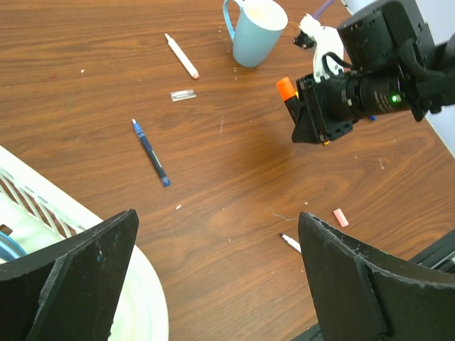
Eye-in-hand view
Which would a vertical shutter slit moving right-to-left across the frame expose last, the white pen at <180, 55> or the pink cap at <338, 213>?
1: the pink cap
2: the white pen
2
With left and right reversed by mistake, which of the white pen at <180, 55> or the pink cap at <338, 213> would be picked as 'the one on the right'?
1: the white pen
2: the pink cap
1
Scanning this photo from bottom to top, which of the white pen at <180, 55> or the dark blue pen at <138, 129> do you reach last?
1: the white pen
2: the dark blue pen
1
